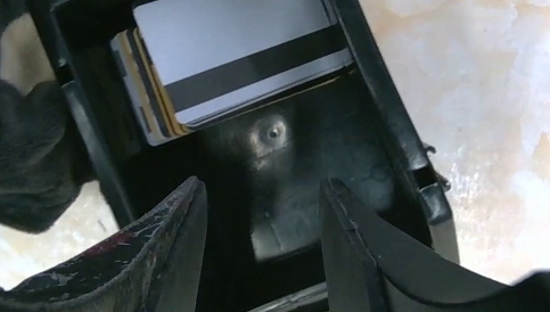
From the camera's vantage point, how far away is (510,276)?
0.254 meters

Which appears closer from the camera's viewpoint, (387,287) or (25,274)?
(387,287)

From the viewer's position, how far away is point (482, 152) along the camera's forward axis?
0.813 feet

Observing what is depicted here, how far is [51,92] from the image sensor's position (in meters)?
0.199

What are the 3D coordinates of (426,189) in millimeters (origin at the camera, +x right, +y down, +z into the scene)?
(54, 12, 177)

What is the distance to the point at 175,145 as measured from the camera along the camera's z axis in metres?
0.245

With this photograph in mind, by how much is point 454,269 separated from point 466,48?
0.618ft

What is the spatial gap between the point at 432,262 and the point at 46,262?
0.859ft

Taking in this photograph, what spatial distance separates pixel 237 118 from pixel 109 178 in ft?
0.281

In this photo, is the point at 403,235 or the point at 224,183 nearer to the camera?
the point at 403,235

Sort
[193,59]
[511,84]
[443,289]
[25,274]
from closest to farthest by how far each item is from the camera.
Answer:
[443,289], [193,59], [511,84], [25,274]

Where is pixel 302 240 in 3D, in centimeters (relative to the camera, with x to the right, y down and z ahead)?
(1.4, 4.4, 26.4)

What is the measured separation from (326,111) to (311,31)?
1.78 inches

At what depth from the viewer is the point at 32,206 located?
0.744 ft

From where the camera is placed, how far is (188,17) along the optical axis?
20.9 cm

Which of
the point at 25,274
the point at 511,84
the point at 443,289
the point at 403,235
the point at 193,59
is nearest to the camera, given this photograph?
the point at 443,289

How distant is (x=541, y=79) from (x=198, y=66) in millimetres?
167

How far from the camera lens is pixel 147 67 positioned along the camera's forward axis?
21.2 centimetres

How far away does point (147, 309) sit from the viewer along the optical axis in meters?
0.080

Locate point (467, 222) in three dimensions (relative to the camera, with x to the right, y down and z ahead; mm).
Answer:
(98, 34, 253)

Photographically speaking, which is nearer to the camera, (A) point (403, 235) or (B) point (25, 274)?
(A) point (403, 235)

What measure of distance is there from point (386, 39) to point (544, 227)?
4.86 inches

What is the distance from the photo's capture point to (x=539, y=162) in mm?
245
